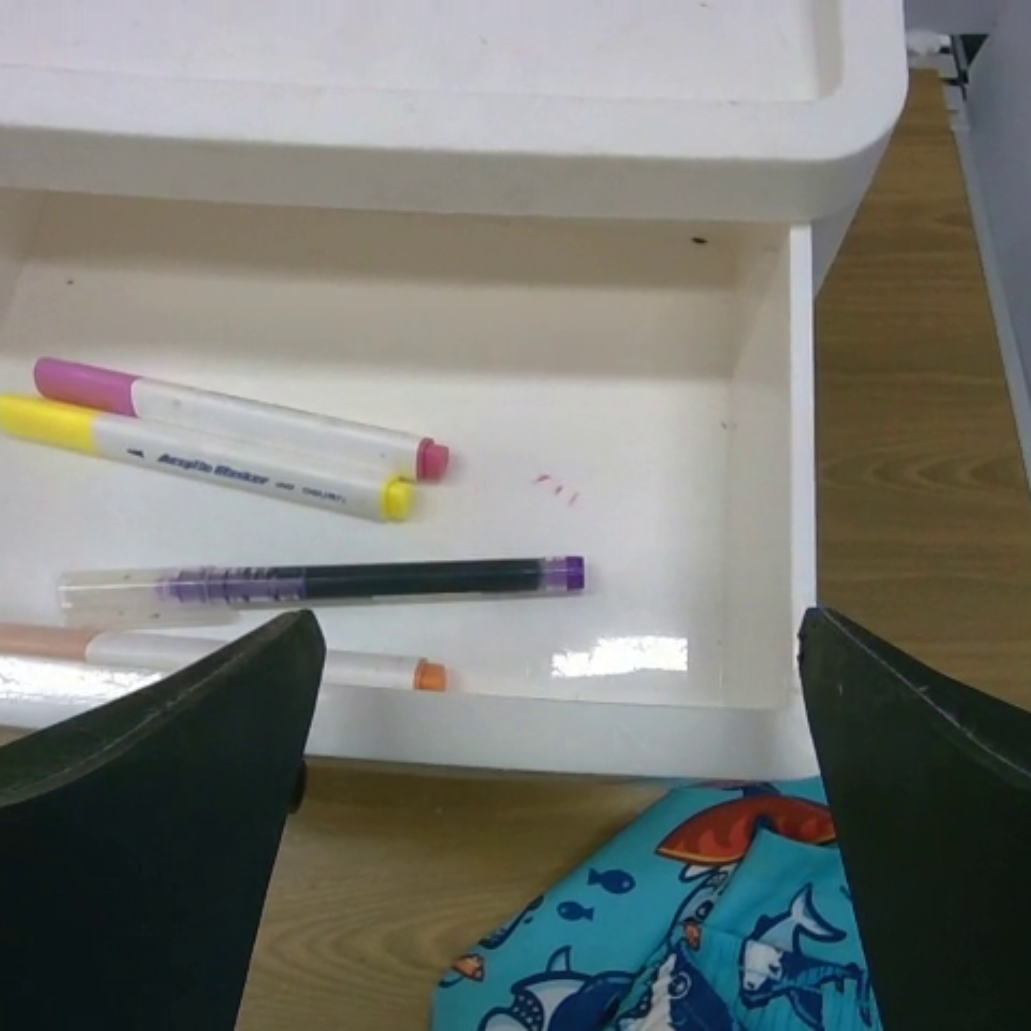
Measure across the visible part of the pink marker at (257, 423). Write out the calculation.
Physical size ≈ 12.4 cm
Endpoints: (35, 376), (447, 464)
Apparent size = √((447 − 35)² + (464 − 376)²) = 421 px
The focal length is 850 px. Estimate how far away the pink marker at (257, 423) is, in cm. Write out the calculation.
Depth = focal length × physical size / apparent size = 850 × 12.4 / 421 = 25.0 cm
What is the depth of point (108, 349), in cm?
25.5
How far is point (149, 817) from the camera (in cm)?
9.1
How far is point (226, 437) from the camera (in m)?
0.240
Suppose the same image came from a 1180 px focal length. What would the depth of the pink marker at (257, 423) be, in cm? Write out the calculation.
Depth = focal length × physical size / apparent size = 1180 × 12.4 / 421 = 34.8 cm
